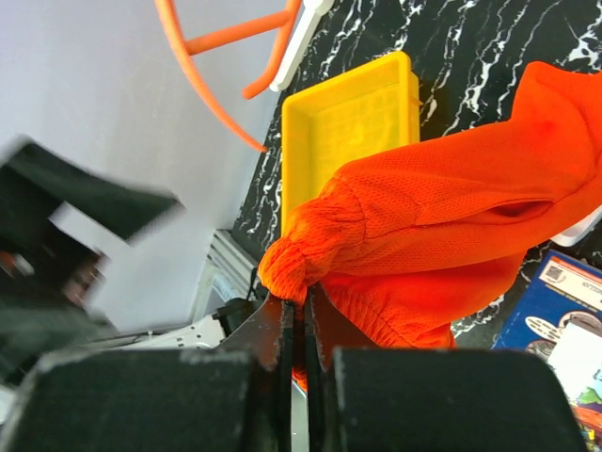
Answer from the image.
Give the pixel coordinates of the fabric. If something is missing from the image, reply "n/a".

300,297

